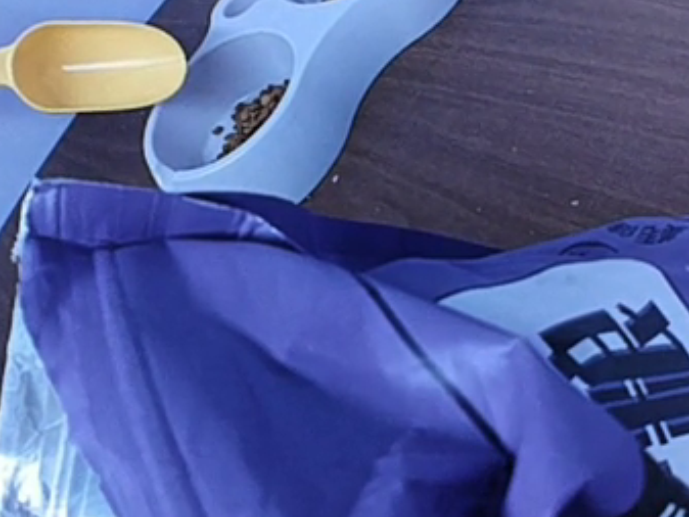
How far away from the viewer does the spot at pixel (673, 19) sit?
38.6 cm.
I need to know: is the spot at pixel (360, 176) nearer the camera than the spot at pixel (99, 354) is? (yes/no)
No.
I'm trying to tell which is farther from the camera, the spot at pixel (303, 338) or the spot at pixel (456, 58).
The spot at pixel (456, 58).
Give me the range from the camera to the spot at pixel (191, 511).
6.8 cm.
